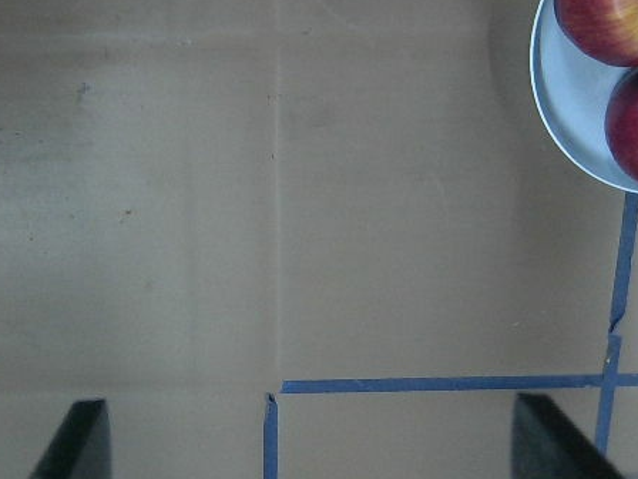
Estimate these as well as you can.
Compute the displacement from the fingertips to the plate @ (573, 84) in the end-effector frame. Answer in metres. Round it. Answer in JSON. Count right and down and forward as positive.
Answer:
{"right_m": 0.18, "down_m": -0.09, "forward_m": 0.25}
